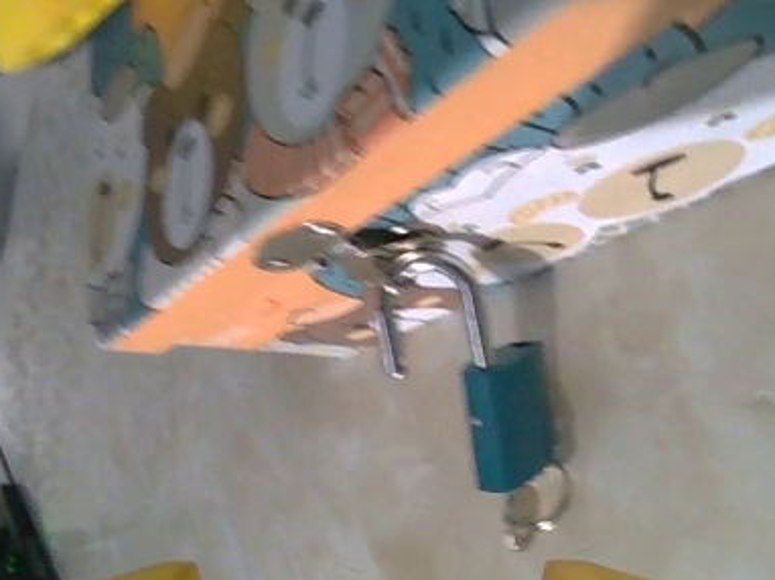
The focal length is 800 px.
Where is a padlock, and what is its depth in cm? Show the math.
Position in the image: (510, 394)
Endpoints: (447, 251), (533, 477)
Size in the image = √((533 − 447)² + (477 − 251)²) = 242 px
Actual size ≈ 4.7 cm
Distance = focal length × actual size ÷ size in the image = 800 × 4.7 ÷ 242 = 15.5 cm
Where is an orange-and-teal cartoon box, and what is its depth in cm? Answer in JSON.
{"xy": [532, 27], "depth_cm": 8.8}
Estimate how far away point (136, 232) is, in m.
0.180
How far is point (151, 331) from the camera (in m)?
0.180
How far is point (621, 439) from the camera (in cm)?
15.7
